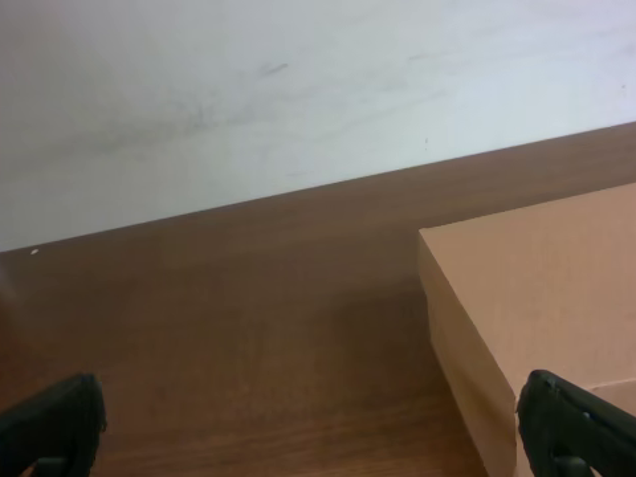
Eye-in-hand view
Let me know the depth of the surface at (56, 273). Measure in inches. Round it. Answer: Roughly 22 inches.
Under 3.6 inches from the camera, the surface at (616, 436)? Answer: Yep.
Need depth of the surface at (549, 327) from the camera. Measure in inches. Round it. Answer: Roughly 8 inches.
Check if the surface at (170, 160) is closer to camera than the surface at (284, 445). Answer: Nope.
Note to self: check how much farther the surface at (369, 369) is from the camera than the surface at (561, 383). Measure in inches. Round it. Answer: Roughly 9 inches.
